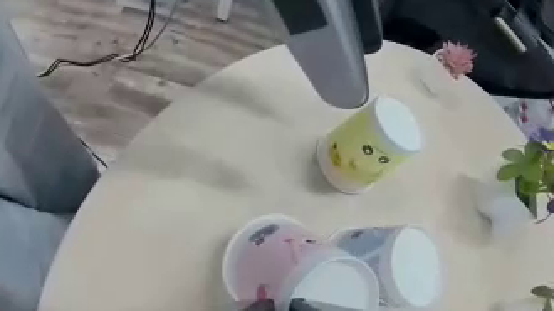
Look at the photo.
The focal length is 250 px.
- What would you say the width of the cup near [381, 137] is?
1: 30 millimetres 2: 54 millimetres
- 2
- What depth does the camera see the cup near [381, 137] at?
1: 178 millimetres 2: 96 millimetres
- 1
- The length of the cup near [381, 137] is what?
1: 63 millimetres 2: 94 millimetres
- 2
